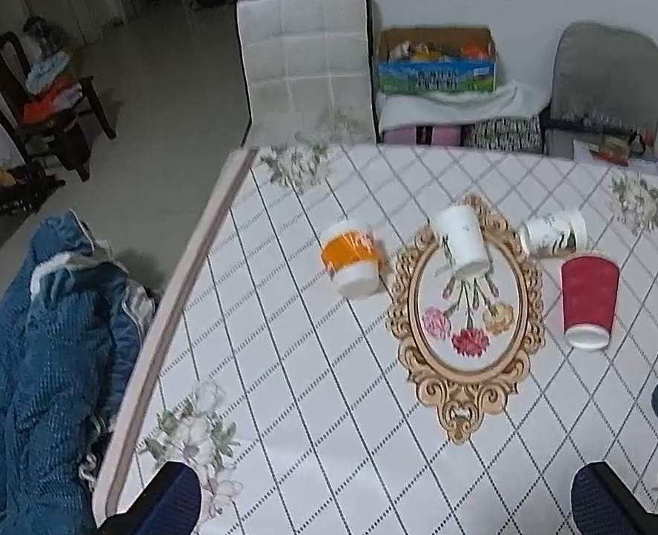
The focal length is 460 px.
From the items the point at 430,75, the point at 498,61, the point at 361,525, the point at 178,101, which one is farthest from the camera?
the point at 178,101

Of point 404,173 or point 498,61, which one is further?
point 498,61

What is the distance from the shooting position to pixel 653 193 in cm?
71.5

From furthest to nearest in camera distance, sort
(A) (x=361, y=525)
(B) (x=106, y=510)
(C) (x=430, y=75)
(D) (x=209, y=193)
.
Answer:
1. (D) (x=209, y=193)
2. (C) (x=430, y=75)
3. (B) (x=106, y=510)
4. (A) (x=361, y=525)

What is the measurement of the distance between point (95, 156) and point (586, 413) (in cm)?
272.4

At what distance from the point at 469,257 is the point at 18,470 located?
1124mm

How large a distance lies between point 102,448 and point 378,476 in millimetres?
813

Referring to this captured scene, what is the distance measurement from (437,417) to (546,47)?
1.358m

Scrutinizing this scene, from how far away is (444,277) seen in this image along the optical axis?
643 mm

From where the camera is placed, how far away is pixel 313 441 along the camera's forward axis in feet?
1.696

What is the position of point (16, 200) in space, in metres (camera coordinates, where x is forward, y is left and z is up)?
(1.965, 1.652, 0.411)

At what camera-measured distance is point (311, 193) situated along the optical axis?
0.786 meters

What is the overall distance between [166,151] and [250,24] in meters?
1.188

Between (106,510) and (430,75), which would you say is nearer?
(106,510)

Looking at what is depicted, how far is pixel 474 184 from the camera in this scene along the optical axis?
2.491 feet

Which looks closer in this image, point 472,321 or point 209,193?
point 472,321

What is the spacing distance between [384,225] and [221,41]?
10.390 feet

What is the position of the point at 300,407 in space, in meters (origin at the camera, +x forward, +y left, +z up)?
(0.548, 0.038, -0.173)

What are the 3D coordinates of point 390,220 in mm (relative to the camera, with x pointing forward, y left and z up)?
(724, -97, 77)

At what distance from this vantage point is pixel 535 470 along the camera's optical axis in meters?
0.454

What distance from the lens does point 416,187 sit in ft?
2.517

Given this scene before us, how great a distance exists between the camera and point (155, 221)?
194.6cm

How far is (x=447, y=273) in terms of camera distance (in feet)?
2.120
